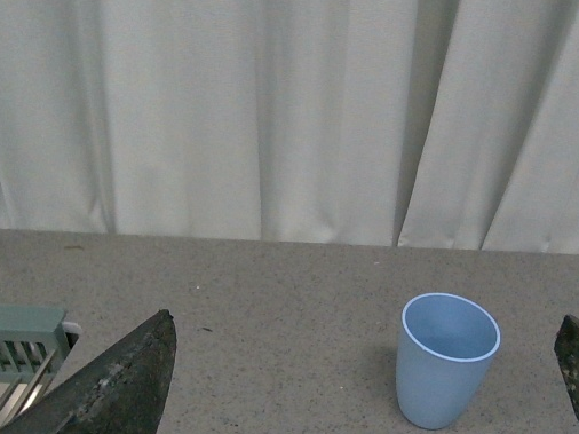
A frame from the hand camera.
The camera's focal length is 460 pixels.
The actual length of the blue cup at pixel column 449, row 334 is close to 5 in.
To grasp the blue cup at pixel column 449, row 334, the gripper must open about 3 in.
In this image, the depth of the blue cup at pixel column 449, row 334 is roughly 16 in.
